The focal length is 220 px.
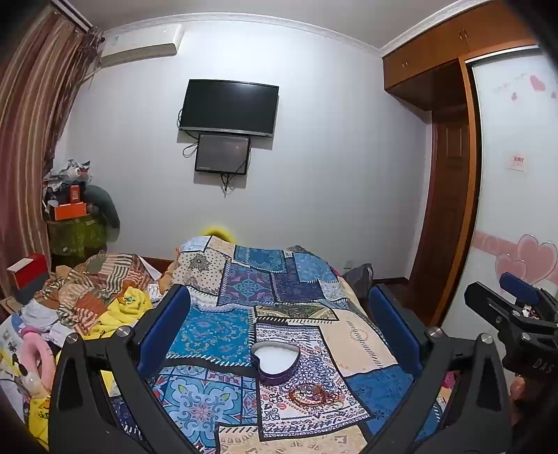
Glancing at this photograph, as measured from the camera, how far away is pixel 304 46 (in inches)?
56.89

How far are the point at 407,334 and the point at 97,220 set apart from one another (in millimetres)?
1913

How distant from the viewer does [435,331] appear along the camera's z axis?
6.4 cm

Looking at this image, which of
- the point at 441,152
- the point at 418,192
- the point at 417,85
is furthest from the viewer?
the point at 418,192

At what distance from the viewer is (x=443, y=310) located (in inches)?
38.75

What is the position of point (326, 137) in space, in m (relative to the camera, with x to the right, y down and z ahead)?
(0.398, -0.737, 1.670)

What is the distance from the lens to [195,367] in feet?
1.021

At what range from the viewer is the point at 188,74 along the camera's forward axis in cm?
134.3

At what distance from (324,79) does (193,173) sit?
1.384 m

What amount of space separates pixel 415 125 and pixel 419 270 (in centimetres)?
156.8

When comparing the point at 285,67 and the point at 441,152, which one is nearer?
the point at 285,67

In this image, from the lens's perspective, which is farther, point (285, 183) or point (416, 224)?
point (416, 224)

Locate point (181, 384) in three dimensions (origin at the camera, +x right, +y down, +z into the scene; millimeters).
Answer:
(-169, 273, 263)

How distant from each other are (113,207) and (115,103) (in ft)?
3.133

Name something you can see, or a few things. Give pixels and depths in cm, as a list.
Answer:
- smaller screen (222,154): 148.9 cm
- open heart-shaped purple tin (276,361): 35.7 cm
- dark television (228,107): 141.8 cm

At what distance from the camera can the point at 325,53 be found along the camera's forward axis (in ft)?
4.889

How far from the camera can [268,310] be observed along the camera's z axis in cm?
58.9

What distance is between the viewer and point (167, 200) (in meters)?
1.545
